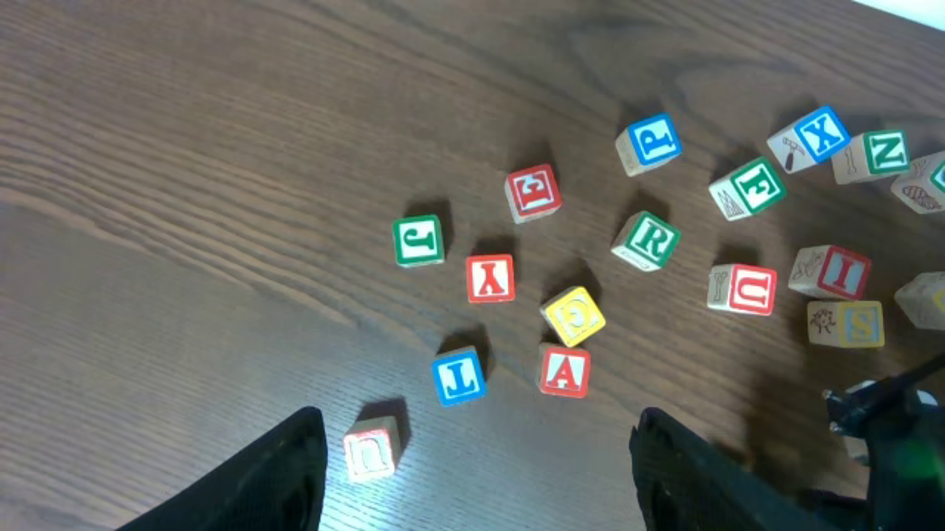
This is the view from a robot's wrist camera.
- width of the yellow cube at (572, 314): 32 millimetres.
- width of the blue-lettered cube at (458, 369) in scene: 31 millimetres.
